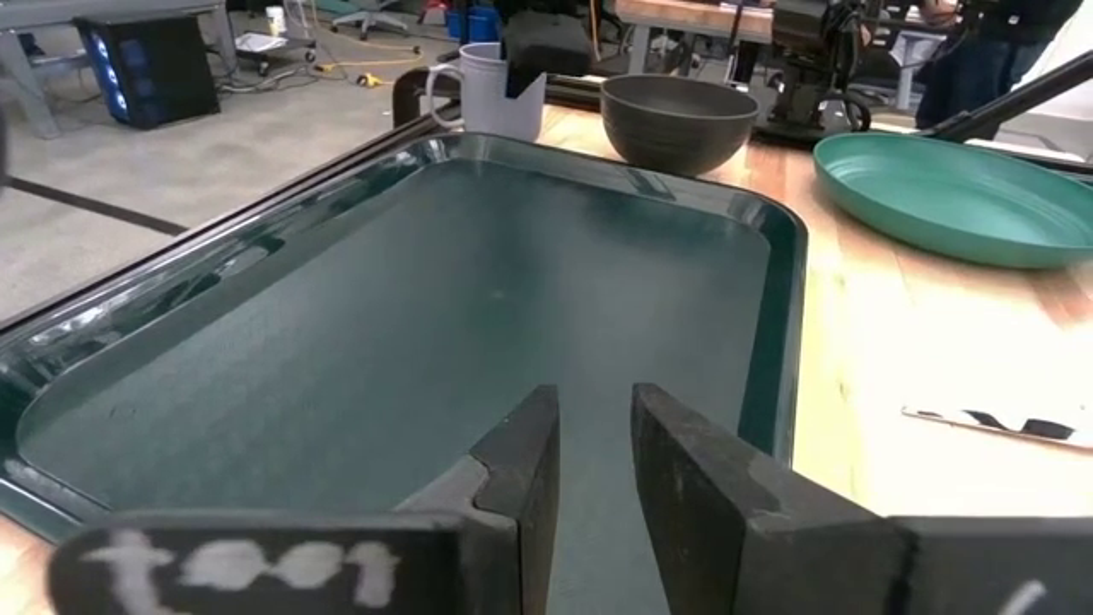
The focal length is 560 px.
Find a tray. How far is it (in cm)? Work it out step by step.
Location: (279, 373)
Edge pixels: (58, 306), (792, 413)
Apparent span = √((792 - 58)² + (413 - 306)²) = 742 px
Real span ≈ 36.9 cm
Distance from the camera = focal length × real span / apparent span = 560 × 36.9 / 742 = 27.8 cm
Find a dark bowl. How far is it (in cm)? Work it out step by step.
Location: (677, 120)
Edge pixels: (601, 112), (746, 138)
Apparent span = √((746 - 601)² + (138 - 112)²) = 147 px
Real span ≈ 13.7 cm
Distance from the camera = focal length × real span / apparent span = 560 × 13.7 / 147 = 52.2 cm
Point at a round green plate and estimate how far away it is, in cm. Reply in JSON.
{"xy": [953, 197], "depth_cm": 55.6}
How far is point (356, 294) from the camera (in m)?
0.340
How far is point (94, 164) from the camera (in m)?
2.322
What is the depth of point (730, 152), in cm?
52.5
